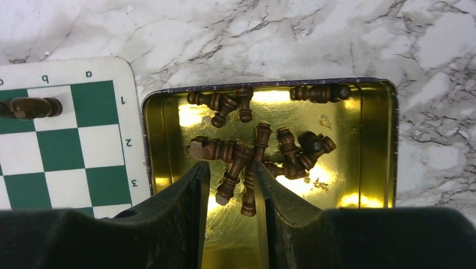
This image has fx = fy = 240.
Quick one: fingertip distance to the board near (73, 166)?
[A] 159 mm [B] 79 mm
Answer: A
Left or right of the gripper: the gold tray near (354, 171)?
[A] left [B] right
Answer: B
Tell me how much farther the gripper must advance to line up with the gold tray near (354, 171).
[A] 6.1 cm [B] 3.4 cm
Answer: B
